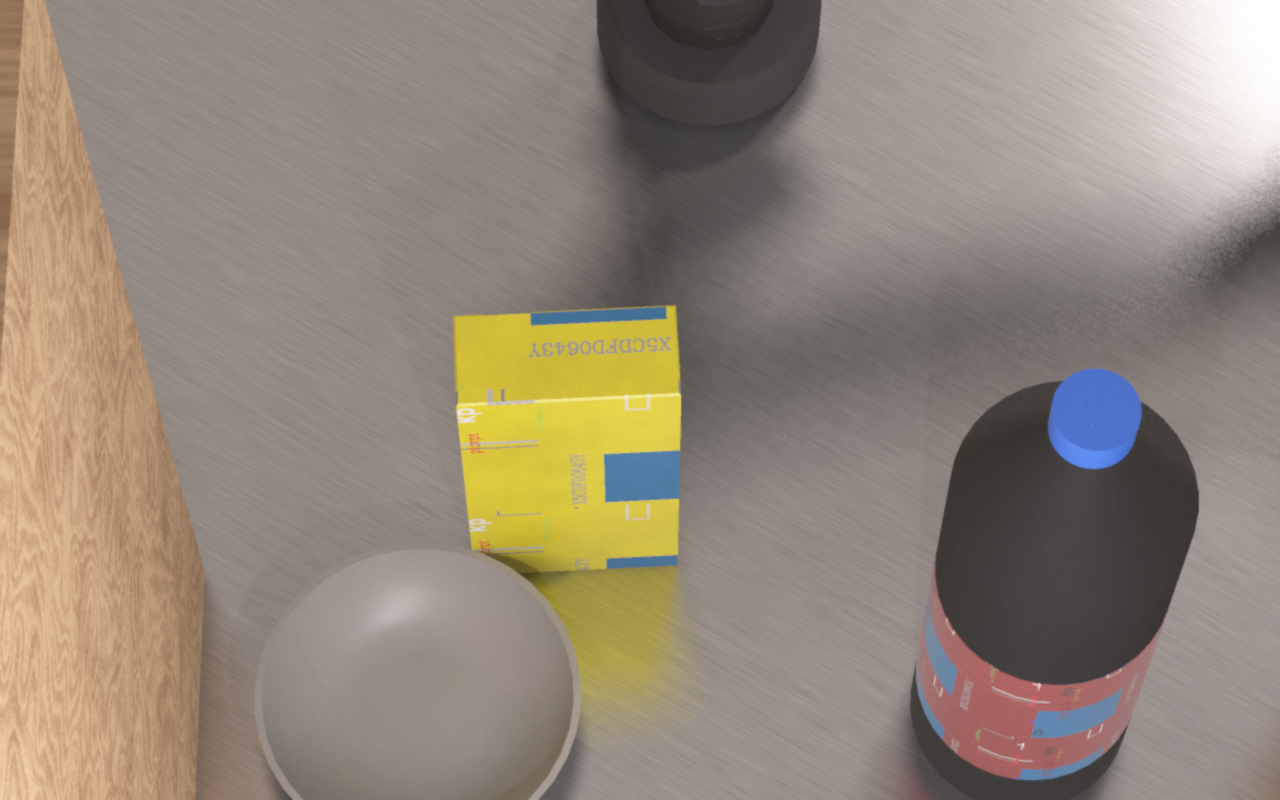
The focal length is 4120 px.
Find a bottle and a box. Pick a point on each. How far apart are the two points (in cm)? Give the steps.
Bottle: pixel (1050, 587), depth ~ 142.8 cm
Box: pixel (571, 436), depth ~ 155.4 cm
Difference across the image ~ 17.6 cm
Depth difference = 155.4 - 142.8 = 12.6 cm
Straight-line distance = sqrt(difference across the image**2 + depth difference**2) = sqrt(17.6**2 + 12.6**2) = 21.6 cm
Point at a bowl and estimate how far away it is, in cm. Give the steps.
Location: (418, 681)
Edges: (258, 670), (578, 670)
Size in pixels = 578 - 258 = 320 px
Physical size ~ 12.7 cm
Depth = focal length * physical size / size in pixels = 4120 * 12.7 / 320 = 163.5 cm
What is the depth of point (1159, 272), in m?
1.740
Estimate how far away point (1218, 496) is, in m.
1.700
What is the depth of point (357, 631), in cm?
166.9
